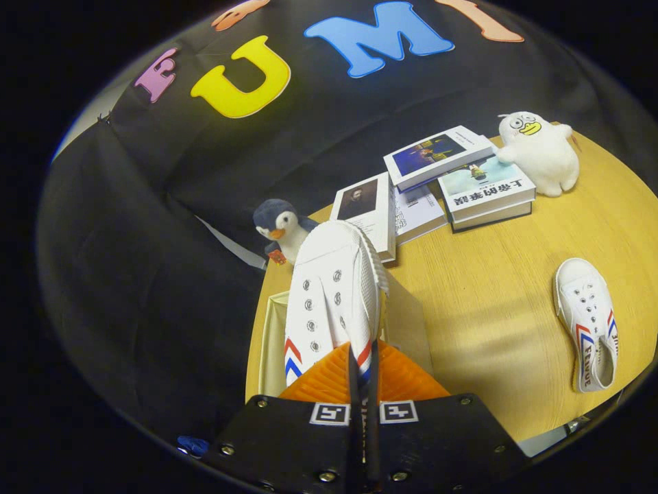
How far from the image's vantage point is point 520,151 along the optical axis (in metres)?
0.26

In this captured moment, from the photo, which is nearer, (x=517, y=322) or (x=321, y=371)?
(x=321, y=371)

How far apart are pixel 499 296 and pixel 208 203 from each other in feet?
3.60

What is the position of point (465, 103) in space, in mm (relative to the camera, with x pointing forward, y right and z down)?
(466, 396, -534)

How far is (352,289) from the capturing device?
0.13 m

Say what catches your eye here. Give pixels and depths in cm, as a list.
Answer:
- penguin plush (280, 230): 50.5 cm
- open storage box (269, 336): 30.7 cm
- white duck plush (539, 152): 22.6 cm
- wooden table (501, 288): 27.1 cm
- white canvas shoe (332, 295): 14.3 cm

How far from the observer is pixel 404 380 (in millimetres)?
83

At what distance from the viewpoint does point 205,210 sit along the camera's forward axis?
95.3cm

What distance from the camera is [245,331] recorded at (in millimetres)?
958

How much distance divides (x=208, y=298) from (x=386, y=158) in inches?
37.25

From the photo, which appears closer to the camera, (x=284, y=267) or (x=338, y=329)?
(x=338, y=329)

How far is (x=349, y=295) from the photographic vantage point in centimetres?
13.3

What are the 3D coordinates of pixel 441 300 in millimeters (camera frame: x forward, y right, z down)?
(334, 187, 103)

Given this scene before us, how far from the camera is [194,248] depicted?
0.93 meters

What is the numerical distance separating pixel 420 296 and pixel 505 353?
192 millimetres

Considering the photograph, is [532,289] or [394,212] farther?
[394,212]

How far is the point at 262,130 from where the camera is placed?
0.65 m

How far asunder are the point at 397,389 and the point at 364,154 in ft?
2.52
